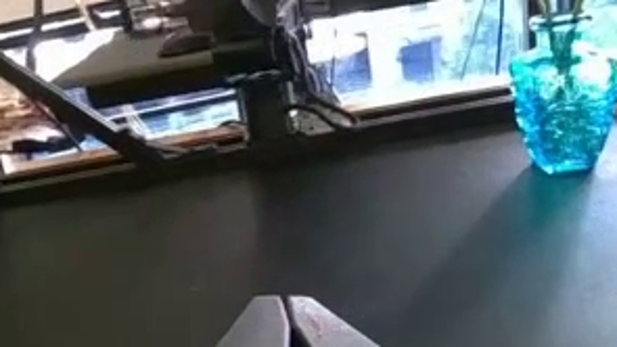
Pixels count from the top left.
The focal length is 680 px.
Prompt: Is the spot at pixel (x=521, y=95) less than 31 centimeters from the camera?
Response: nope

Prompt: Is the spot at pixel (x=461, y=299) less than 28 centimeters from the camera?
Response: nope

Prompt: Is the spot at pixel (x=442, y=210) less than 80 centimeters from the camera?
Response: yep

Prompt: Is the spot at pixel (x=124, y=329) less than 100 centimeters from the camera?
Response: yep

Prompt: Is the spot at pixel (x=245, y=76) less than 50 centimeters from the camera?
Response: nope

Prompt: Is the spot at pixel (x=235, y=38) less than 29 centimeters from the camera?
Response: nope

